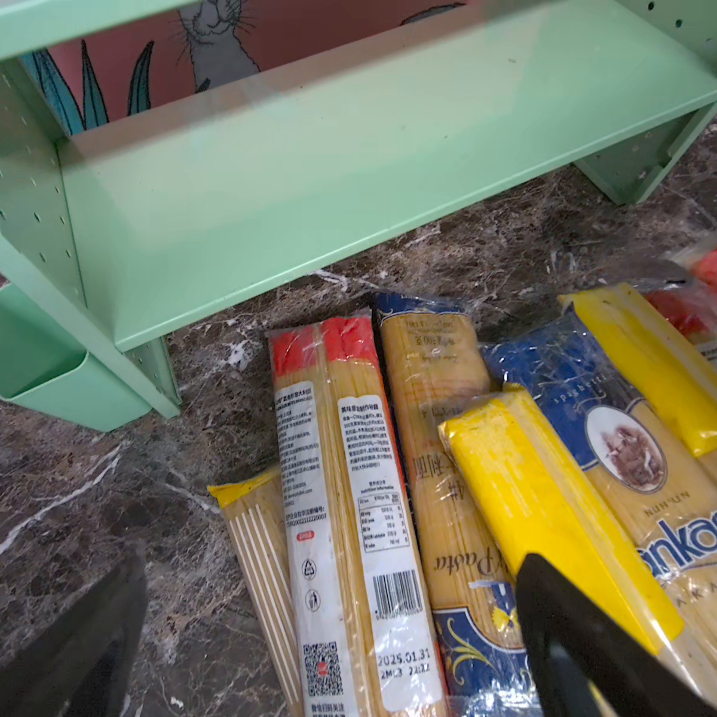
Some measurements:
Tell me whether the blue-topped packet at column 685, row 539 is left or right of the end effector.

right

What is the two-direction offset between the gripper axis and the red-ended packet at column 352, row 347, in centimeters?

right 2.2 centimeters; down 4.9 centimeters

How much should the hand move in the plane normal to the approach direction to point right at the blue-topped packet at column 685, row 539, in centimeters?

right 21.4 centimeters; down 11.5 centimeters

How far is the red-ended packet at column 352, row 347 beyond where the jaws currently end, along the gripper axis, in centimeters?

21.0 centimeters

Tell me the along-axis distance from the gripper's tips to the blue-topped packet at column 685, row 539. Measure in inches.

4.0 inches

